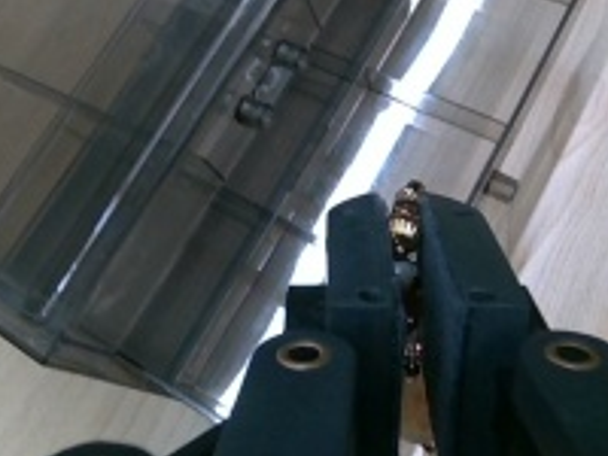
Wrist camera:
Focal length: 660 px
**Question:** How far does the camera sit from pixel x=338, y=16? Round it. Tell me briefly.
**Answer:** The distance from the camera to pixel x=338, y=16 is 28 cm.

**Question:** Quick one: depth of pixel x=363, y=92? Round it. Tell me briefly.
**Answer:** Pixel x=363, y=92 appears at a camera distance of 32 cm.

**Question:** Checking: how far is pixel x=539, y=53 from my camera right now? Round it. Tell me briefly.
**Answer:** Relative to the camera, pixel x=539, y=53 sits at a depth of 31 cm.

